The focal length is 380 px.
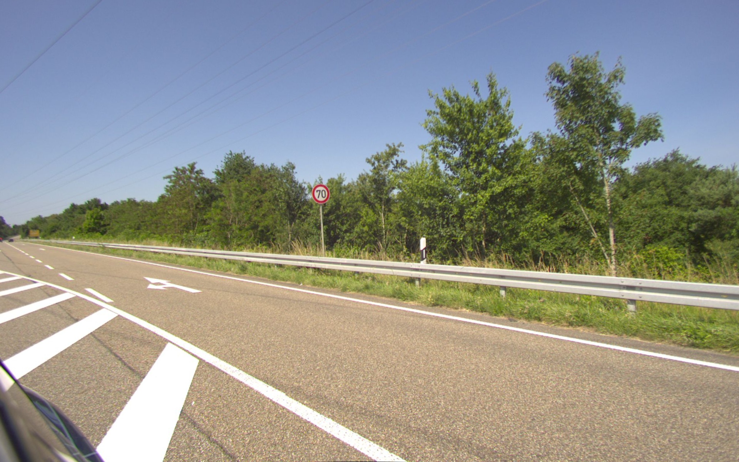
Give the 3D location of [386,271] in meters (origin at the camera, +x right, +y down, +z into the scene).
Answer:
(0.54, 0.96, 9.00)

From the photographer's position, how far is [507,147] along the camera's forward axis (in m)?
12.8

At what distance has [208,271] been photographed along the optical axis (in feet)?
50.6

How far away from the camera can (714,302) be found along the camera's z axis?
4941 millimetres

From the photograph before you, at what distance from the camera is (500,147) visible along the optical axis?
12.7 metres

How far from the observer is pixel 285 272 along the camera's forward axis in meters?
12.1

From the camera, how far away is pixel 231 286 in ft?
35.8

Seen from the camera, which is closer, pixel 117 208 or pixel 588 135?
pixel 588 135

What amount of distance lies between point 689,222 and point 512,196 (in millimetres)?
22220

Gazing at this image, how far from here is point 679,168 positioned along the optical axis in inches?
1956

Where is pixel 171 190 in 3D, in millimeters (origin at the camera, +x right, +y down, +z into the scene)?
(-24528, -4863, 48943)

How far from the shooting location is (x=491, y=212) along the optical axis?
13557 mm

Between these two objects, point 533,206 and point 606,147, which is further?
point 533,206

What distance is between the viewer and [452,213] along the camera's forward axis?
471 inches

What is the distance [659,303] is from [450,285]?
3536mm

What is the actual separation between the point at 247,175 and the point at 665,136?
39.1 meters

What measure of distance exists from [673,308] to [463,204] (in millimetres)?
5856

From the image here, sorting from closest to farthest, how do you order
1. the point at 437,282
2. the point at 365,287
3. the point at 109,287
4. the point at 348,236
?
the point at 437,282 → the point at 365,287 → the point at 109,287 → the point at 348,236

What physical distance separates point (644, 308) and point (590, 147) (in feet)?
20.8

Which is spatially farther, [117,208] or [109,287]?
[117,208]

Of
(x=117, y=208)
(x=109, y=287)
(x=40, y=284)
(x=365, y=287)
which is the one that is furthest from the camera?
(x=117, y=208)

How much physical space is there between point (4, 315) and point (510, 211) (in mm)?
12619

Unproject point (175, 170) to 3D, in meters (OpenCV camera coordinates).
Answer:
(-19.37, -5.89, 39.53)
